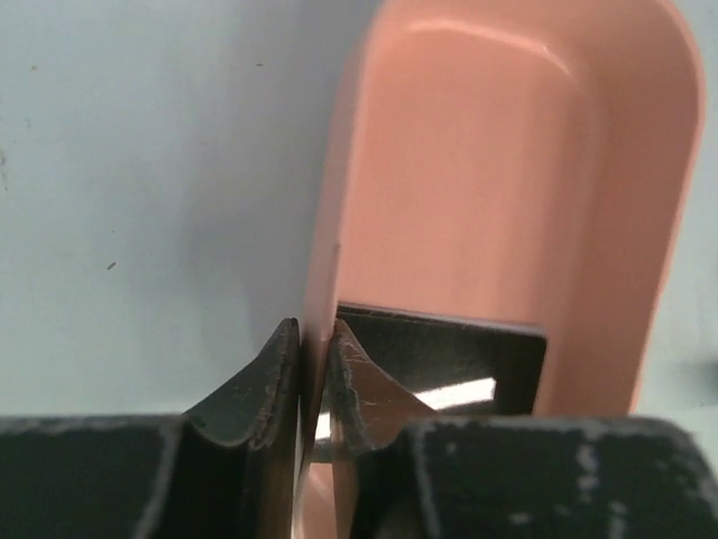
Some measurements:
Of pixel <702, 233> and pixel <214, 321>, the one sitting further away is pixel <702, 233>.
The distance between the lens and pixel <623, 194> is 16.4 cm.
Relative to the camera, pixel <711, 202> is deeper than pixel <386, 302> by 3.8 cm.
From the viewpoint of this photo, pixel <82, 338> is 14.6 cm away.
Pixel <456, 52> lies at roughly 16.0 cm from the camera.
